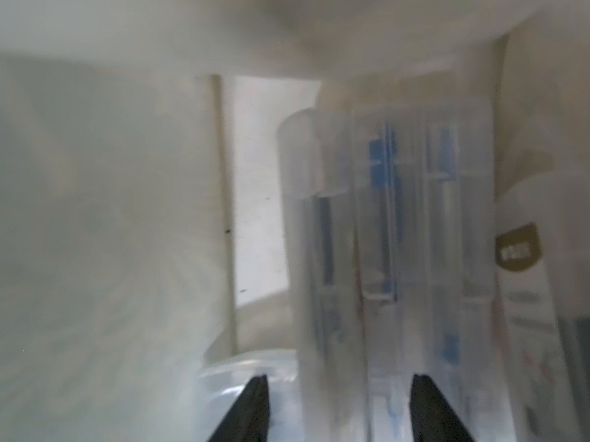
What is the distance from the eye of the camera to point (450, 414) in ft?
0.24

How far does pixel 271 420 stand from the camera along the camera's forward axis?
0.18 meters

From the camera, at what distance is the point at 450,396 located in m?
0.14

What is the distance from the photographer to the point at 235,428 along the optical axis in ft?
0.26
